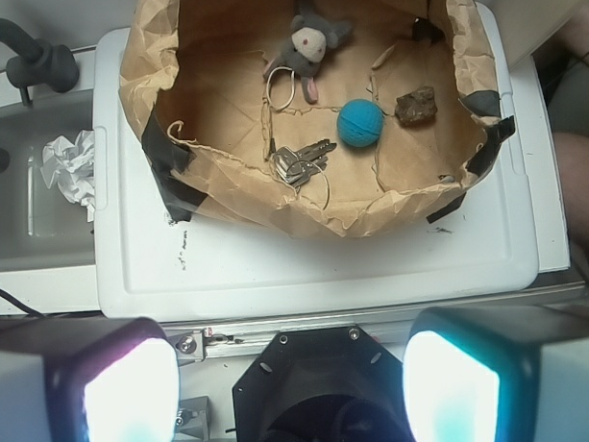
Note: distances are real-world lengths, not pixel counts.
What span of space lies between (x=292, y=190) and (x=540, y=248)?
0.865 ft

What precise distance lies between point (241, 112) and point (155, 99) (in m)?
0.136

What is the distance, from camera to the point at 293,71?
0.290 m

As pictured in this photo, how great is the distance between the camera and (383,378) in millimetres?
251

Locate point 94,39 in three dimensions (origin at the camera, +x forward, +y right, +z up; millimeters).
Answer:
(309, -210, 192)

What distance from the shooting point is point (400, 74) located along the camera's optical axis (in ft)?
0.985

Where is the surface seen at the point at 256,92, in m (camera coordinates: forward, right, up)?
(0.296, -0.036, 0.121)

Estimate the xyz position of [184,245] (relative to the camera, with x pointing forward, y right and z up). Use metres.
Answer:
(0.285, -0.100, -0.022)

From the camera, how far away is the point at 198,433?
26.7cm

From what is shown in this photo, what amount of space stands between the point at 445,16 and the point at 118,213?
0.308 m

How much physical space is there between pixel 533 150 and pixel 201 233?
1.062 feet

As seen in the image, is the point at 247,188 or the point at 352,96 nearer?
the point at 247,188

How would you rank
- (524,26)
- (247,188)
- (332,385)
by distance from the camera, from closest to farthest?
1. (247,188)
2. (332,385)
3. (524,26)

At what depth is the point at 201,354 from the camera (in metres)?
0.272

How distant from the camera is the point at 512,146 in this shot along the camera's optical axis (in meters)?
0.296

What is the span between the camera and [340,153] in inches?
11.69

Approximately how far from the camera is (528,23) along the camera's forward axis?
263mm

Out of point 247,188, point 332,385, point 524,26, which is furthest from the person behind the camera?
point 524,26

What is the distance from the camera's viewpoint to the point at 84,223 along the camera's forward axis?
30.9 cm

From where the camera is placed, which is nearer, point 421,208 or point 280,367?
point 421,208

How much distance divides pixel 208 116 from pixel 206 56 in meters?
0.061

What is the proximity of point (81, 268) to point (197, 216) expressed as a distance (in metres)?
0.127

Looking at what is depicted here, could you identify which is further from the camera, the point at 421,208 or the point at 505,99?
the point at 505,99
